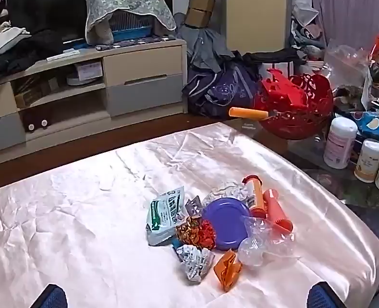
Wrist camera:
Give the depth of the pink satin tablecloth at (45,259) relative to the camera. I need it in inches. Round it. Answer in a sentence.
The distance from the camera to the pink satin tablecloth at (45,259) is 16in.
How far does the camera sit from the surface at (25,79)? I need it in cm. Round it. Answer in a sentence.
Looking through the camera, the surface at (25,79) is about 143cm away.
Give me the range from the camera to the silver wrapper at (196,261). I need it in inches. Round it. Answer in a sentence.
Relative to the camera, the silver wrapper at (196,261) sits at a depth of 14in.
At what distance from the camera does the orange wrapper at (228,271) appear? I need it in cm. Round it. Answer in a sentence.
The distance between the lens and the orange wrapper at (228,271) is 35cm.
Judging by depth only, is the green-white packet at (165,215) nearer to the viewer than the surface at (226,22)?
Yes.
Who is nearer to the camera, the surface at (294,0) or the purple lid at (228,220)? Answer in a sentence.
Of the surface at (294,0) and the purple lid at (228,220), the camera is closer to the purple lid at (228,220).
